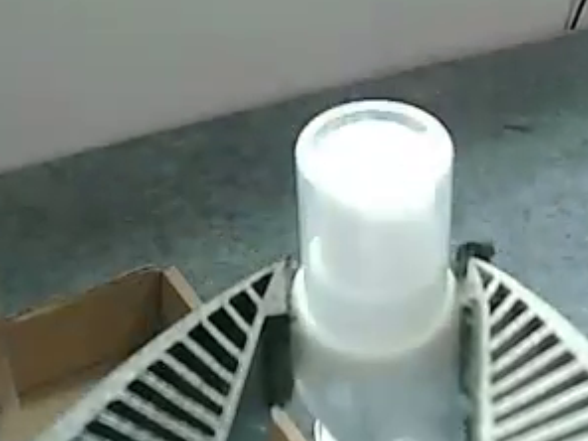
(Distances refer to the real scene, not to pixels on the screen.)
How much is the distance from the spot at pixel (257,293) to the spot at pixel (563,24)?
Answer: 641 mm
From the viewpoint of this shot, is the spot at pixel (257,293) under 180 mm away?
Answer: yes
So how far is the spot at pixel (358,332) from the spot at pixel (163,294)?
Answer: 266 mm
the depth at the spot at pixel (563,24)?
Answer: 709 mm
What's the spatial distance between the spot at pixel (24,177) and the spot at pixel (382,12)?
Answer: 258 mm
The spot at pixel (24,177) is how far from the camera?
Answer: 508 mm
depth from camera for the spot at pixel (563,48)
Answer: 680 mm
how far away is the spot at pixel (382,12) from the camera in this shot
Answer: 602 mm
